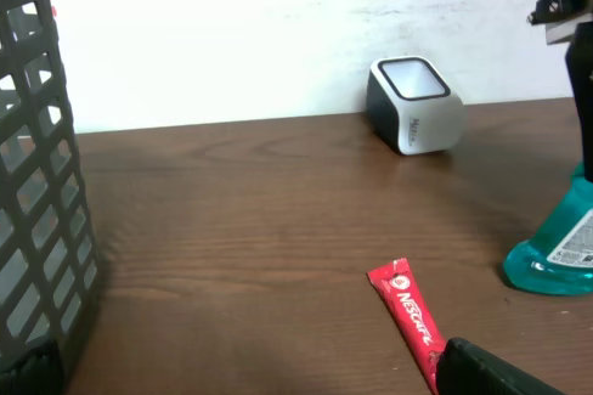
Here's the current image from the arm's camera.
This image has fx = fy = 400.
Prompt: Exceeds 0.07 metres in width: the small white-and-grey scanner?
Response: yes

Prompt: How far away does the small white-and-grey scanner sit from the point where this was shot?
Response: 0.453 metres

